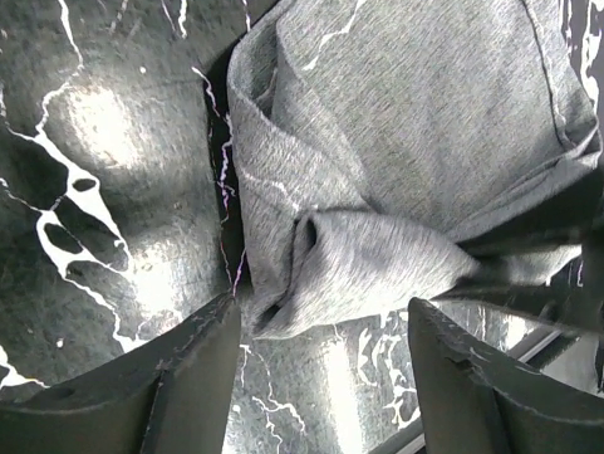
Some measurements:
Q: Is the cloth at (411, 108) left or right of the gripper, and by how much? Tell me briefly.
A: It comes to 40 mm to the right.
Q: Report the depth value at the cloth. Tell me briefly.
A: Roughly 244 mm from the viewpoint.
